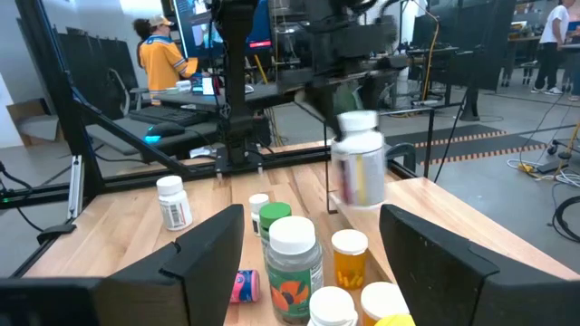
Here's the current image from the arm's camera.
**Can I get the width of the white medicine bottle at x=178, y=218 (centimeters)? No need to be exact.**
roughly 5 cm

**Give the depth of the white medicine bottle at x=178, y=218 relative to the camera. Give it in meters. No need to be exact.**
Depth: 0.54 m.

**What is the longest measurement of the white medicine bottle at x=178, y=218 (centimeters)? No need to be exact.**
It's about 10 cm long.

